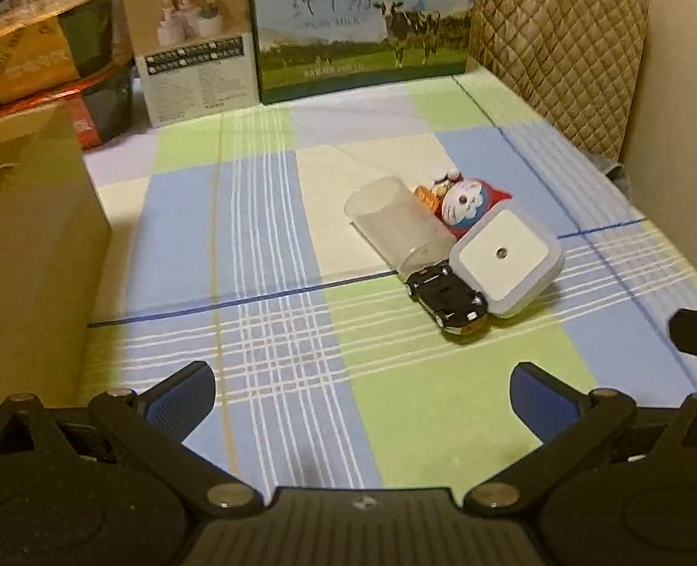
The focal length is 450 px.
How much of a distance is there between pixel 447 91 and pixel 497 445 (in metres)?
0.432

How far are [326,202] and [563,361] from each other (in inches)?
8.83

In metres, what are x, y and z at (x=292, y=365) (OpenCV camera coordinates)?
(-0.034, 0.051, 0.272)

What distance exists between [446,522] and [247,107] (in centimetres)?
51.0

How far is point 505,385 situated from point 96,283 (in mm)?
298

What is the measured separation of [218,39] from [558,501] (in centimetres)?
49.3

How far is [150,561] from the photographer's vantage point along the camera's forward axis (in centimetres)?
4.6

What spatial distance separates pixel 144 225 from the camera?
0.358m

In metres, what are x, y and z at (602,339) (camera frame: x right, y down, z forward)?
(0.174, 0.041, 0.275)

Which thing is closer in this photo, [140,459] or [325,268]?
[140,459]

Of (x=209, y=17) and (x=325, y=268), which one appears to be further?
(x=209, y=17)

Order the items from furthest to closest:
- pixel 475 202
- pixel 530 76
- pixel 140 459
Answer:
1. pixel 530 76
2. pixel 475 202
3. pixel 140 459

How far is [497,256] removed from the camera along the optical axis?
0.930ft

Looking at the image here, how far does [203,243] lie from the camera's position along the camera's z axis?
1.126 feet

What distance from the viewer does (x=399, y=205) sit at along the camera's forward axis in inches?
13.17

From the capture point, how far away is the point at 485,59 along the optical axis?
613mm

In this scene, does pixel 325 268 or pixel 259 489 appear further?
pixel 325 268

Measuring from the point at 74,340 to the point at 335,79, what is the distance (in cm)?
39.9

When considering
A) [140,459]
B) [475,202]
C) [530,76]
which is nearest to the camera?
[140,459]

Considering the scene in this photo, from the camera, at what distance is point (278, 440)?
0.239 metres

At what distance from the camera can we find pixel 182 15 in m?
0.383

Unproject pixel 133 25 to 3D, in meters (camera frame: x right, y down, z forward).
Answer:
(-0.225, -0.259, 0.371)

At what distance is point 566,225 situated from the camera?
35.3 centimetres
